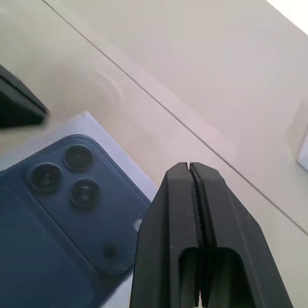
* **measured depth of the printed lenses near (84, 192):** 131 mm
* **the point at (64, 150) vs the point at (217, 201) nearer:** the point at (217, 201)
* **the point at (217, 201) ↔ the printed lenses near (84, 192) distance:** 82 mm
* **3D dist the point at (245, 210) to the point at (64, 150):** 102 mm
* **the point at (70, 28) distance from lens:** 248 mm
* **estimated depth of the point at (153, 74):** 259 mm
* **depth at the point at (245, 210):** 68 mm
